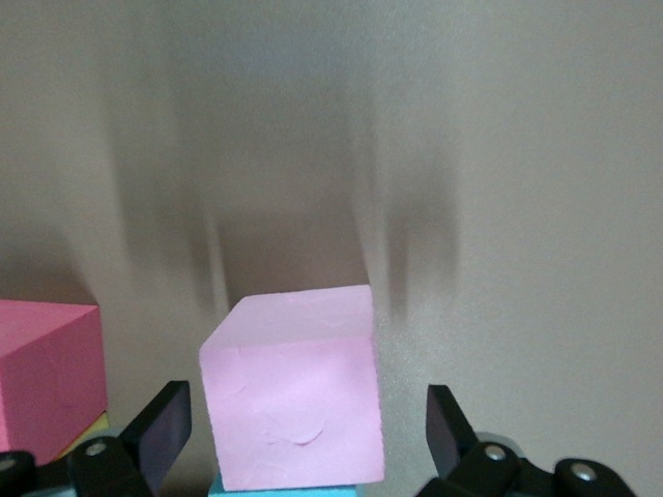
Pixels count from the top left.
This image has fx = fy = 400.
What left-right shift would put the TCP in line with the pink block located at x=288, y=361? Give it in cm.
0.4 cm to the left
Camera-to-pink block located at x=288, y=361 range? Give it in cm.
12.8 cm
